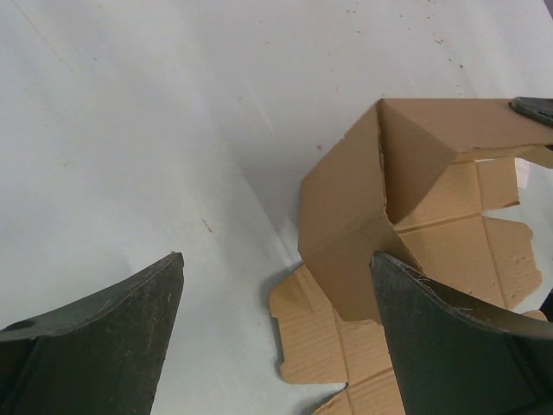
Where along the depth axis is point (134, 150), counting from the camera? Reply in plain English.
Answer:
18.8 centimetres or so.
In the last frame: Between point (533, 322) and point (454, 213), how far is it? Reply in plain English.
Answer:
Close to 23.9 centimetres.
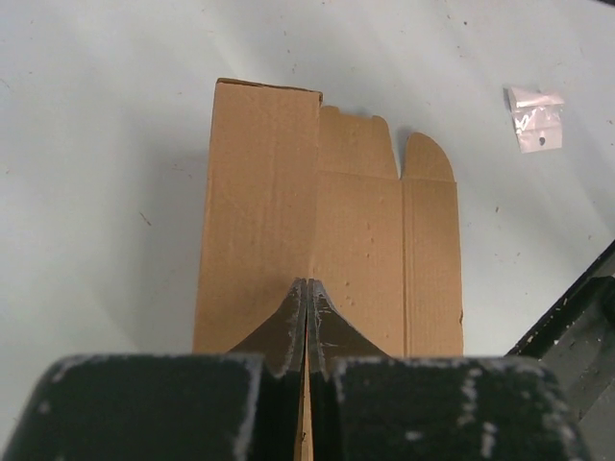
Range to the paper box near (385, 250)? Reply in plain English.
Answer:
Depth: 28.1 centimetres.
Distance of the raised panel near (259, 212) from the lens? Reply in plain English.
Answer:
Estimated at 16.4 centimetres.
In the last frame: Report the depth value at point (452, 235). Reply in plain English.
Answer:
Point (452, 235) sits about 30.2 centimetres away.
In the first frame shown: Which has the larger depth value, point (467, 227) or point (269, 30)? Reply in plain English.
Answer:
It would be point (467, 227).
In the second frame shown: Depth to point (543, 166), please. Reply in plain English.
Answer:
I'd say 34.9 centimetres.
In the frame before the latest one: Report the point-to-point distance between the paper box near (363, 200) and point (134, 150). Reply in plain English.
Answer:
They're about 12.7 centimetres apart.
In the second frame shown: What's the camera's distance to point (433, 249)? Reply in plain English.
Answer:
29.4 centimetres or so.
